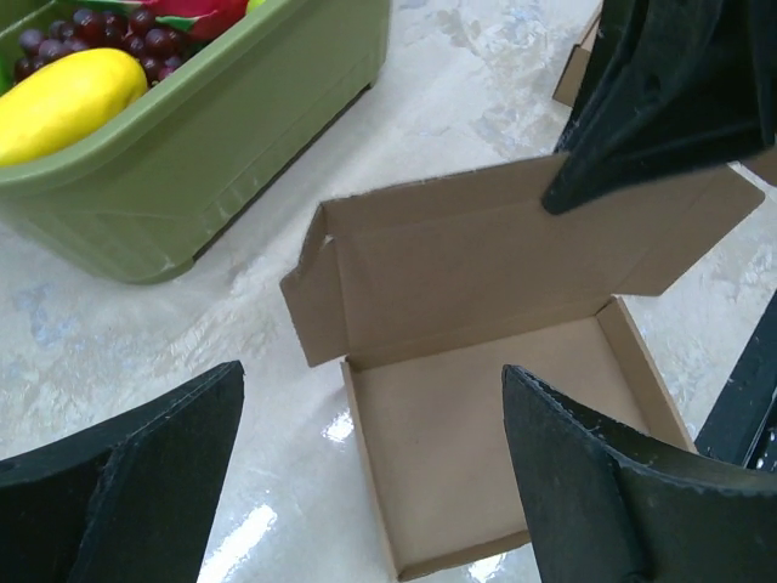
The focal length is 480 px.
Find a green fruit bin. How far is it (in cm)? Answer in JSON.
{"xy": [130, 201], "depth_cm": 26.6}
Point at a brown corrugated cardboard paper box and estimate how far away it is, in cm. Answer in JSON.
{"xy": [562, 96], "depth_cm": 45.7}
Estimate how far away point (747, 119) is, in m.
0.15
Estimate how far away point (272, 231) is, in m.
0.39
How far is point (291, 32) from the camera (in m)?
0.29
